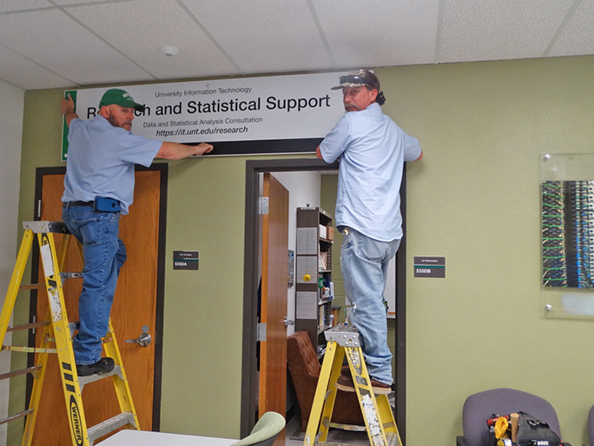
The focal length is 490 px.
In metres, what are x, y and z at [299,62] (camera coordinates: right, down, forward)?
(0.01, -1.00, 3.05)

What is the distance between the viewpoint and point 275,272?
364cm

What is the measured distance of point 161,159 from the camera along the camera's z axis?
337cm

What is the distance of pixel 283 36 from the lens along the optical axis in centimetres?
271

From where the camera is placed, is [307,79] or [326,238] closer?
[307,79]

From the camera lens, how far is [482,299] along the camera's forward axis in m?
2.86

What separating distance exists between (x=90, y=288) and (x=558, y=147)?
276 centimetres

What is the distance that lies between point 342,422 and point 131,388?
200 centimetres

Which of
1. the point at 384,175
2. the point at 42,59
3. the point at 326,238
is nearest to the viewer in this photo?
the point at 384,175

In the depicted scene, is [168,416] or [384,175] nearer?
[384,175]

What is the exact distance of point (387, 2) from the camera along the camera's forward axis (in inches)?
91.7

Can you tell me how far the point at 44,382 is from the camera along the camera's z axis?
3.44 metres

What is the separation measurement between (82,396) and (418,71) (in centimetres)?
307

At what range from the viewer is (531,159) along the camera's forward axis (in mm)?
2862

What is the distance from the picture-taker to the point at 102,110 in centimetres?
300

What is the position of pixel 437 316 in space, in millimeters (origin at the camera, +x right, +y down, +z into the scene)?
(839, 561, 2898)

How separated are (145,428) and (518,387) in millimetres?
2331

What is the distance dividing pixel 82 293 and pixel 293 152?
148 centimetres

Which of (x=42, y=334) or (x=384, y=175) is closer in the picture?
(x=384, y=175)

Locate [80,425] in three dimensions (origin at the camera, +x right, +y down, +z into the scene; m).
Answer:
(-1.07, 1.00, 2.44)

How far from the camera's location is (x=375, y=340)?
8.04 feet

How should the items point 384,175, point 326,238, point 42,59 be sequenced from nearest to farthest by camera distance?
point 384,175
point 42,59
point 326,238

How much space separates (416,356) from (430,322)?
21 centimetres
